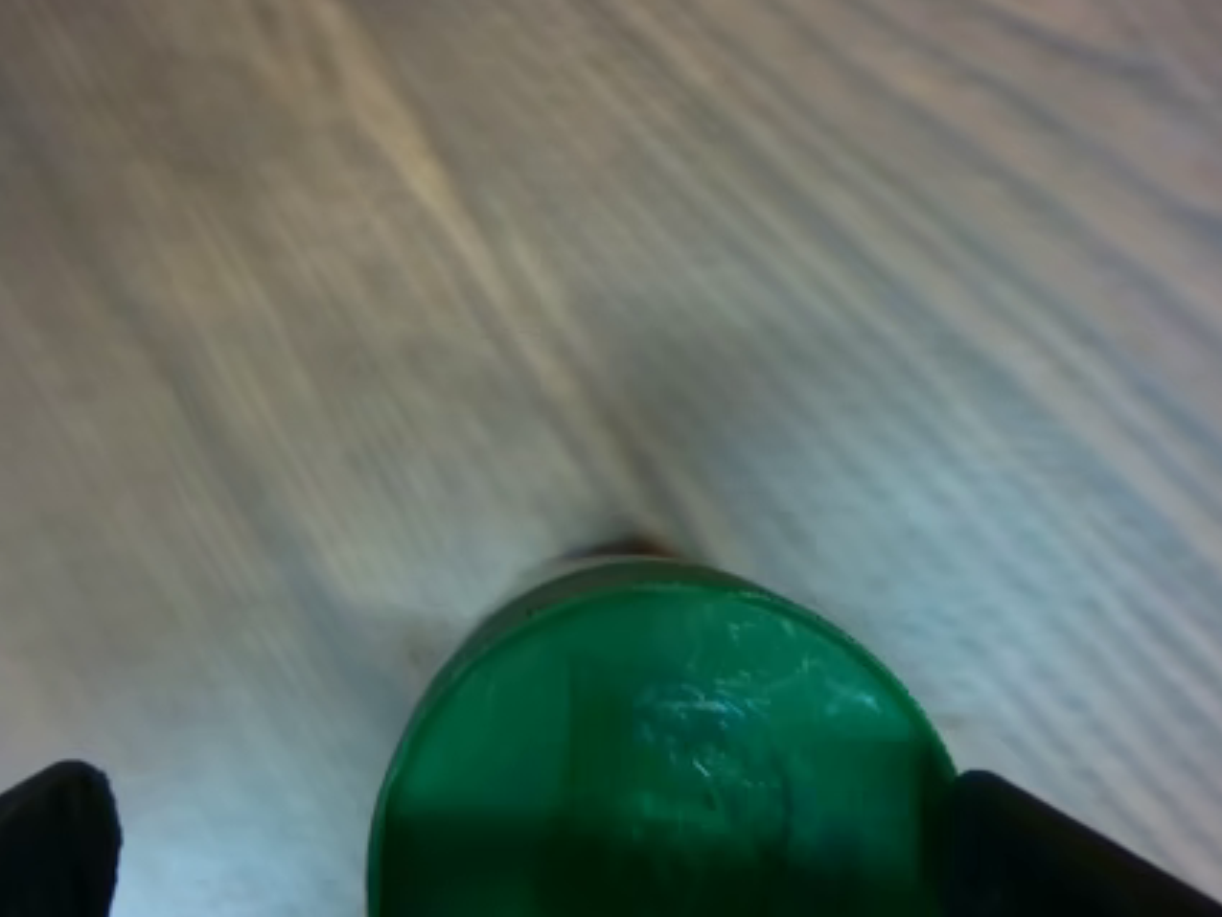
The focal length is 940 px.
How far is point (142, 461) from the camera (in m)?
0.20
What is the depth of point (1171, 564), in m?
0.17
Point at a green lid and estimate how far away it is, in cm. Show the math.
Position in the image: (671, 774)
Edges: (389, 777), (950, 777)
Size in the image = 950 - 389 = 561 px
Real size ≈ 5.7 cm
Distance = focal length * real size / size in the image = 940 * 5.7 / 561 = 9.6 cm
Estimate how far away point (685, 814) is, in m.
0.10
